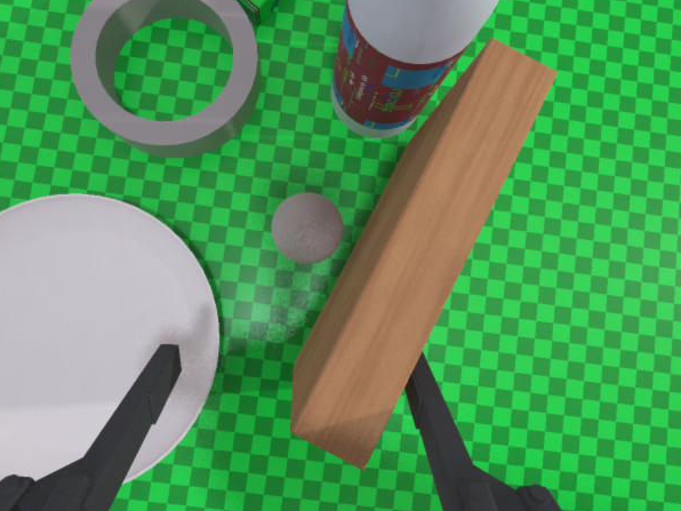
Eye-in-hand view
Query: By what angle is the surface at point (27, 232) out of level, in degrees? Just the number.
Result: 28
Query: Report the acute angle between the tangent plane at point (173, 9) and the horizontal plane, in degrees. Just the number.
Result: 90
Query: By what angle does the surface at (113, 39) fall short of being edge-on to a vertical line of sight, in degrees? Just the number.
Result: 0
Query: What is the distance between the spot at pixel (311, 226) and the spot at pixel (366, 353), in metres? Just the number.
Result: 0.090
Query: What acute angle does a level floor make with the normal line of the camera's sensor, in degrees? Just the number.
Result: 83
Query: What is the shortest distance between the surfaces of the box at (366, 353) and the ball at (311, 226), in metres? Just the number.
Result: 0.010
